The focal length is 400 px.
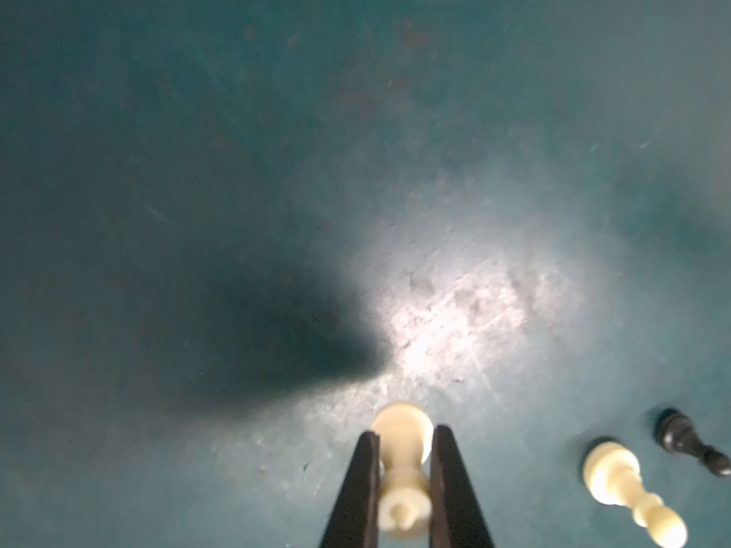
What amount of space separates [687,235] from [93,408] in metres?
0.20

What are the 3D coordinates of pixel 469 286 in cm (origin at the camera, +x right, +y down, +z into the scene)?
(3.4, 0.3, 12.7)

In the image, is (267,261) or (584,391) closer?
(267,261)

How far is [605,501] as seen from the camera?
0.15 m

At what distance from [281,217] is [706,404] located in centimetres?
18.3

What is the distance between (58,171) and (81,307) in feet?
0.11

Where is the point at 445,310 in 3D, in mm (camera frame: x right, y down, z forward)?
(26, 10, 128)

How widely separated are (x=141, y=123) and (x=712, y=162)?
7.32 inches

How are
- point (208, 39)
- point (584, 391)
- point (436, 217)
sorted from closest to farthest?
point (208, 39), point (436, 217), point (584, 391)

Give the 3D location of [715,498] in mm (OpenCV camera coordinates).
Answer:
(155, 92, 170)

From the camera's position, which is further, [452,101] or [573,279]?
[573,279]

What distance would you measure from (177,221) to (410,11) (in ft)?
0.27

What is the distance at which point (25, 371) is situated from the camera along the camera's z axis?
111 millimetres

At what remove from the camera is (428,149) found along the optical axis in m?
0.12

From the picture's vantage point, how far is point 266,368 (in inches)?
4.79

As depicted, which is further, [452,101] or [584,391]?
[584,391]

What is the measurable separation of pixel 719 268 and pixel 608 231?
0.06 meters

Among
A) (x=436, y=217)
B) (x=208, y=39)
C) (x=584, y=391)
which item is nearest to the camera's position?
(x=208, y=39)

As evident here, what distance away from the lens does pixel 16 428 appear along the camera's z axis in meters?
0.11

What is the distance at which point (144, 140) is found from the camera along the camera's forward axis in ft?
0.34

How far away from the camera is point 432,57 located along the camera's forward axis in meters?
0.11

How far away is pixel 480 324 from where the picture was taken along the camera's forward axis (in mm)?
131

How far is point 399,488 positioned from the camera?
0.278ft
